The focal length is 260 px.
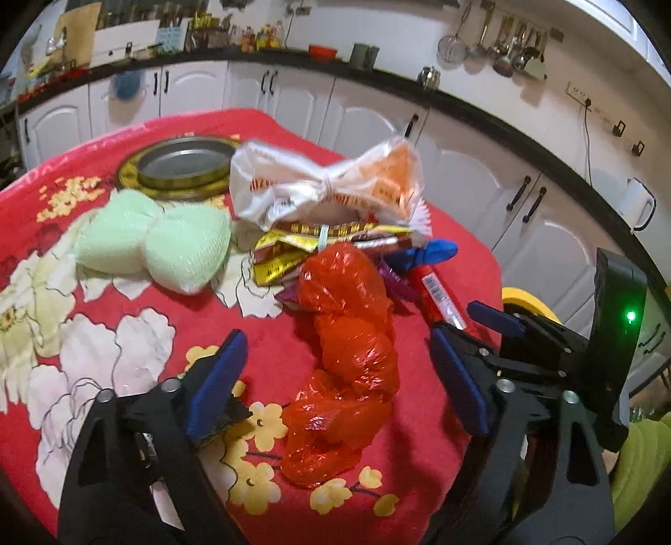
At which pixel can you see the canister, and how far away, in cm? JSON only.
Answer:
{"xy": [436, 289], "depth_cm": 20.2}

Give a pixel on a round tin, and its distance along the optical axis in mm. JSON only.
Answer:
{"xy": [185, 168], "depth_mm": 273}

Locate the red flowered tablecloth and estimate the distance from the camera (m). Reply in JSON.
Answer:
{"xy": [273, 344], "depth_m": 0.158}

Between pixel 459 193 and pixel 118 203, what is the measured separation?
2.693 feet

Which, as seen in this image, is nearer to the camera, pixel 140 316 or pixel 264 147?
pixel 140 316

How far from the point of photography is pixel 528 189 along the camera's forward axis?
564 millimetres

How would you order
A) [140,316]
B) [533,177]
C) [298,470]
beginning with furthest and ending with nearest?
[533,177] → [140,316] → [298,470]

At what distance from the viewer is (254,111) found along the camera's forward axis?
0.468 meters

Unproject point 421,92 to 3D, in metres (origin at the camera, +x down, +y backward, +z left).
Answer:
(-0.536, -0.627, -0.263)

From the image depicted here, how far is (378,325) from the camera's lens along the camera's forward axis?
132 mm

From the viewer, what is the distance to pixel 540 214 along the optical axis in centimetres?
56.6

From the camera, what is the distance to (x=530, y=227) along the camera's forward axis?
0.602 m

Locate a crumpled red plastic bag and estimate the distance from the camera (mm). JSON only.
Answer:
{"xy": [348, 361], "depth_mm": 115}

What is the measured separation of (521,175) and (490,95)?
665 mm

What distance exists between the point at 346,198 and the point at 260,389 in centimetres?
15.7

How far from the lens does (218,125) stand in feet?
1.262

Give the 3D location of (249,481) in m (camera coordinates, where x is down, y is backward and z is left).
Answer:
(0.110, -0.092, 0.044)

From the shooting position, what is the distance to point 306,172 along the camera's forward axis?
199mm

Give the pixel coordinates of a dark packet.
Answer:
(227, 415)

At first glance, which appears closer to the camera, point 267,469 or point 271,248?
point 267,469

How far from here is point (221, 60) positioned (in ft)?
3.327

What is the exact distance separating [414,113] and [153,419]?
882 millimetres

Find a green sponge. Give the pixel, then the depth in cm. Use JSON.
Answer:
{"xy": [155, 239], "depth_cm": 14.6}
